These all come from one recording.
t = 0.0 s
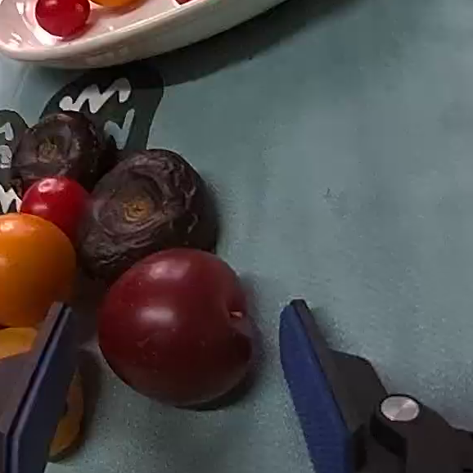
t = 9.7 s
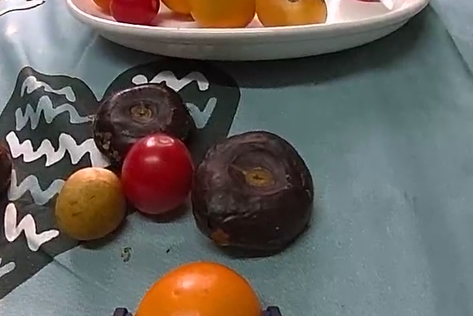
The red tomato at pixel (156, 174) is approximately 2.7 centimetres in width.
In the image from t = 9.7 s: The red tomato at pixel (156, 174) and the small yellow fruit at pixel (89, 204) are 2.7 centimetres apart.
